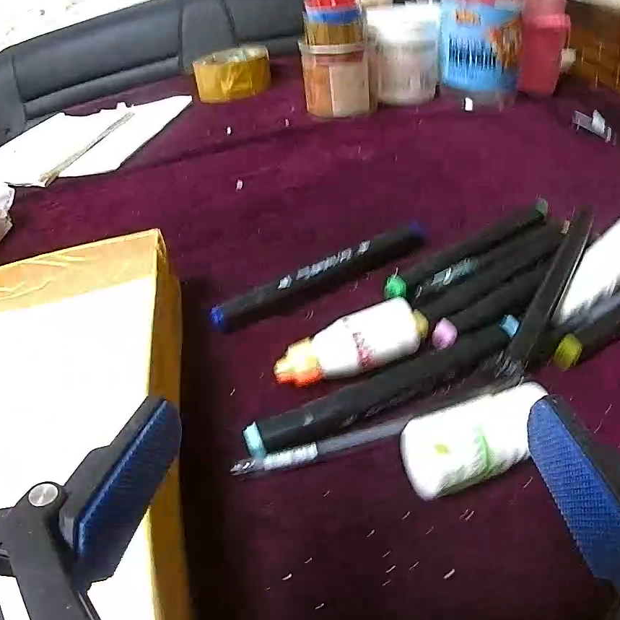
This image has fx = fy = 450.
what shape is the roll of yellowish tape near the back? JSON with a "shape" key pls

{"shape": "ring"}

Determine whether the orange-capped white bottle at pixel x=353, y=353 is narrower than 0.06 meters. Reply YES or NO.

YES

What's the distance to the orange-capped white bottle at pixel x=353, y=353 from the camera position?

The depth is 0.208 meters.

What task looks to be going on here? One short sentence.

A gripper seems to be picking up or sorting pens and small bottles.

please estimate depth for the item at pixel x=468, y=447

The item at pixel x=468, y=447 sits about 0.159 meters away.

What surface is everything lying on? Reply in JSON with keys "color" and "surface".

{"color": "dark maroon", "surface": "cloth"}

